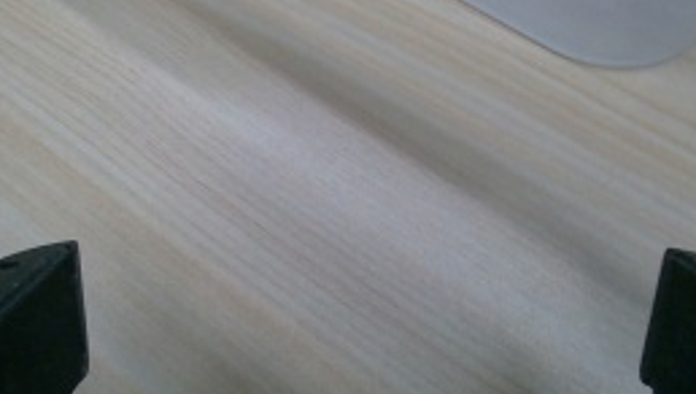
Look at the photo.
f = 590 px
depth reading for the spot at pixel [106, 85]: 0.14 metres
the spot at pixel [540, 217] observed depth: 0.13 metres
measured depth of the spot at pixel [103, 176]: 0.13 metres
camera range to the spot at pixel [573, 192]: 0.14 metres
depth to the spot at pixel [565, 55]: 0.15 metres
